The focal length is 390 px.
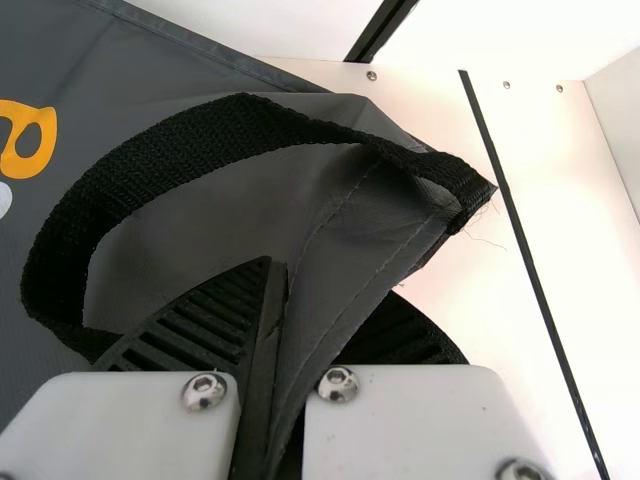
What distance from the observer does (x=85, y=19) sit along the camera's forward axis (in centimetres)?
32.1

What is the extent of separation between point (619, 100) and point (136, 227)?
2.579ft

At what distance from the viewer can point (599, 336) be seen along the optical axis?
53.6 centimetres

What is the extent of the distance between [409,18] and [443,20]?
0.05 meters

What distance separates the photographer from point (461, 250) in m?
0.48

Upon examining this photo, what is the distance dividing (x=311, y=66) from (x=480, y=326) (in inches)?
14.28

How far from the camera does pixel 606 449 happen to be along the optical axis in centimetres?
48.3

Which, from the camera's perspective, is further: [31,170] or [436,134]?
[436,134]

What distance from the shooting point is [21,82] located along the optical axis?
29.5 cm

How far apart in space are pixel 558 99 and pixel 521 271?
1.125 ft

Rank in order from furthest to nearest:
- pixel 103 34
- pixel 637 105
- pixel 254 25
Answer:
1. pixel 637 105
2. pixel 254 25
3. pixel 103 34

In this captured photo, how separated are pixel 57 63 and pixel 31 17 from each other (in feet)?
0.15

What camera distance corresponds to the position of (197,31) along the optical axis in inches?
14.54

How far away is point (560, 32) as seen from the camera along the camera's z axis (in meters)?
0.54

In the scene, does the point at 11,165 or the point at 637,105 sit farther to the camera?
the point at 637,105

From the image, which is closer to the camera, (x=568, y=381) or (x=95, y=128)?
(x=95, y=128)

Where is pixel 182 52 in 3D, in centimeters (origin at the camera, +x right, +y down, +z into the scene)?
(-12.5, -16.5, 35.3)

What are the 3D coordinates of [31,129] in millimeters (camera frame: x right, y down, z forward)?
(-216, -78, 289)

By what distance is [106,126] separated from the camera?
30.0 cm

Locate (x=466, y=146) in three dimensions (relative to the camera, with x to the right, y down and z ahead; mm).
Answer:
(199, -119, 528)

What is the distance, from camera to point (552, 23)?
51.5 centimetres

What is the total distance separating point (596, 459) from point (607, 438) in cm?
3.5

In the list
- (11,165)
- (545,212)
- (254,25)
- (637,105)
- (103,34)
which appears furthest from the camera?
(637,105)
